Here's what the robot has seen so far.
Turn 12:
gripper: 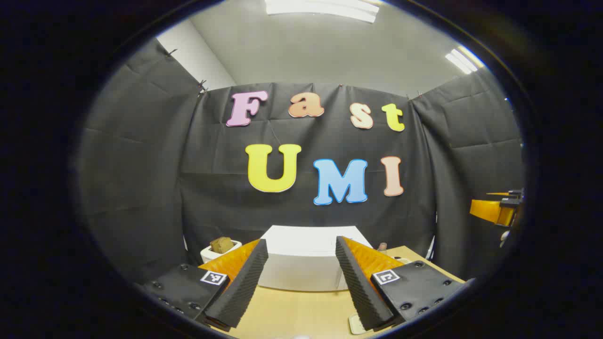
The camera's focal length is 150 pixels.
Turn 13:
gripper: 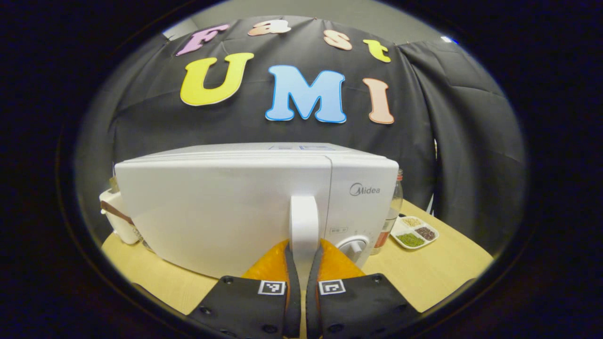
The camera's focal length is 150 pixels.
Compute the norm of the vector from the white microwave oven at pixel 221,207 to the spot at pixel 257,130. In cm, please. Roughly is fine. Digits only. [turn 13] 51
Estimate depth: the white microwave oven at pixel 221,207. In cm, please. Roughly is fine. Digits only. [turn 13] 12
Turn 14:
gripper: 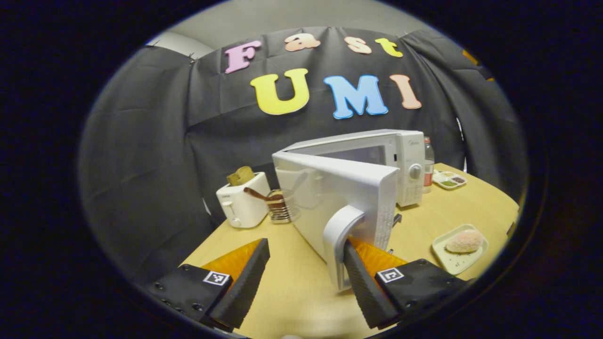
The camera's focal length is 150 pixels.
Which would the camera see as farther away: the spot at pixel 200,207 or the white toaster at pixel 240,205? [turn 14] spot at pixel 200,207
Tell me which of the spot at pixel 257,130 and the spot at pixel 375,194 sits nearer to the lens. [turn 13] spot at pixel 375,194
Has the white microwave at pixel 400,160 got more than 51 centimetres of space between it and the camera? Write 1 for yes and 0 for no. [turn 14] 0
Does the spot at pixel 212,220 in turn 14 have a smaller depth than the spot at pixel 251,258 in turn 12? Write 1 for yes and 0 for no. 0
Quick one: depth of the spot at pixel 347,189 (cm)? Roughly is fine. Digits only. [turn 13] 13
